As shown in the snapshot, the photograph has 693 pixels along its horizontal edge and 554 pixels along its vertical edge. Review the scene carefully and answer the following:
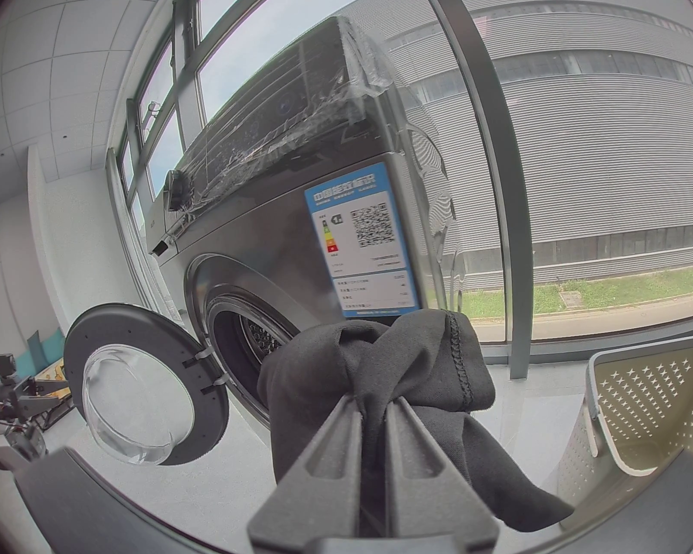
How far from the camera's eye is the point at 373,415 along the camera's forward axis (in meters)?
0.07

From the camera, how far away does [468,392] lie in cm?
8.7

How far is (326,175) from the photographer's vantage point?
15.0 centimetres

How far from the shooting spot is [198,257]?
11.84 inches

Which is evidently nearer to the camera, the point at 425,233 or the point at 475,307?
the point at 425,233

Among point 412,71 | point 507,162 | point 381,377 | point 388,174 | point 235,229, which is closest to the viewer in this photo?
point 381,377

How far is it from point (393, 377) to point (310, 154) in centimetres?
14.9

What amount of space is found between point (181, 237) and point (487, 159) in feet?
2.50

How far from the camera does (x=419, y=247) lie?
0.15 metres

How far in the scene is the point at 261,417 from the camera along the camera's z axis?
0.48m

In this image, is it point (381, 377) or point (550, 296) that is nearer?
point (381, 377)

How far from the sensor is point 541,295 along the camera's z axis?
61.8 cm

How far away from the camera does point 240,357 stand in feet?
1.54

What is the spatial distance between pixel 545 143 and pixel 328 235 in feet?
2.47

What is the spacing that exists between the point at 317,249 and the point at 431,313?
0.11 meters

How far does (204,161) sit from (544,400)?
0.99 meters

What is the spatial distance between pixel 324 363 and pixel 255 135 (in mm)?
178

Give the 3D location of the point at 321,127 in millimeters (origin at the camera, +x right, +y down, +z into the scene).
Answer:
(-18, -99, 132)

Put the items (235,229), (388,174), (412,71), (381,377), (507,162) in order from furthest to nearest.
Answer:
(412,71)
(507,162)
(235,229)
(388,174)
(381,377)

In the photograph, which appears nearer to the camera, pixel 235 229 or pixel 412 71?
pixel 235 229

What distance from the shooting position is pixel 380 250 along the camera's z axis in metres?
0.15

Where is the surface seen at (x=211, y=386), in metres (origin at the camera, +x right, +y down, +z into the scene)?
(-0.310, 0.248, 0.439)

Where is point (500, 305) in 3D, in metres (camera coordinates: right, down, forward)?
(0.559, 0.107, 0.701)
